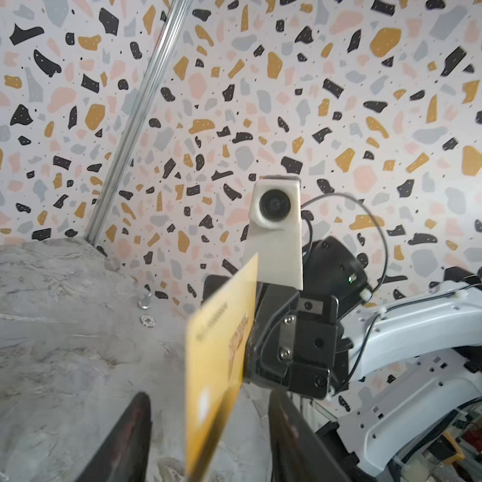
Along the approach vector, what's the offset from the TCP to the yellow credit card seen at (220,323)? Roughly 0.7 centimetres.
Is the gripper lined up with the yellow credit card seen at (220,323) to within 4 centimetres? Yes.
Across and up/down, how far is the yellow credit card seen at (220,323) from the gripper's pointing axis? 0.4 centimetres right, 2.8 centimetres up.
